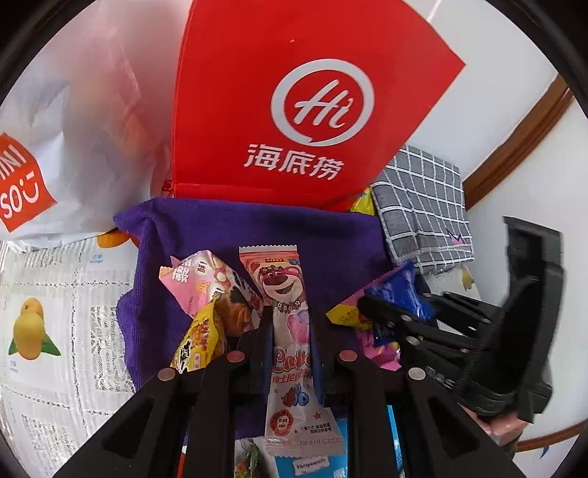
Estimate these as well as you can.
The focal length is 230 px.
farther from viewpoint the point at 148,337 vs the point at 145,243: The point at 145,243.
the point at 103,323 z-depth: 142 mm.
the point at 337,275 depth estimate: 258 mm.
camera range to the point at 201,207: 204 mm.
